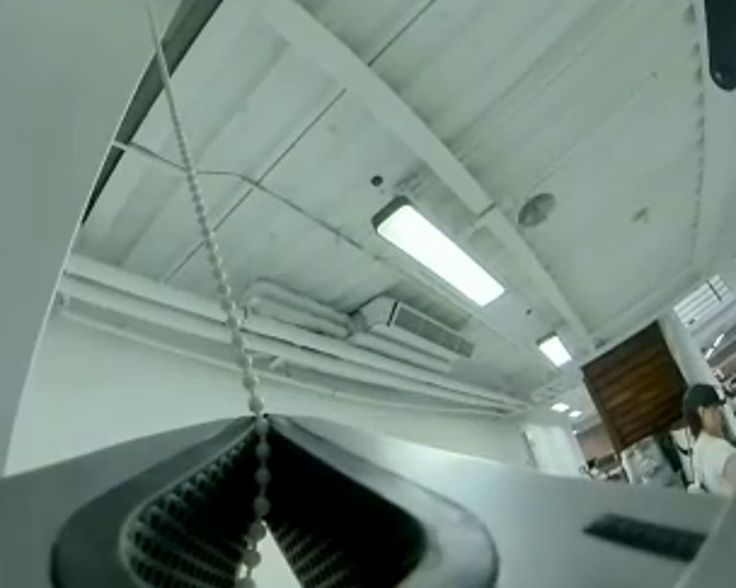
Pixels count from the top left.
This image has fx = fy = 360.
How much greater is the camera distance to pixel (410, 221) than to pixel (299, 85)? 0.37 metres
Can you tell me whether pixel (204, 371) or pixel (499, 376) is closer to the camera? pixel (204, 371)
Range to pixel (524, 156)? 1.94 metres
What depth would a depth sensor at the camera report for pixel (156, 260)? 1.75 metres
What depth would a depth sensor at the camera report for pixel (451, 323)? 3.28 metres
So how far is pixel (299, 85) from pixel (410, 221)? 0.75 metres
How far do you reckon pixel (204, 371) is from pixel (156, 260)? 0.71 metres
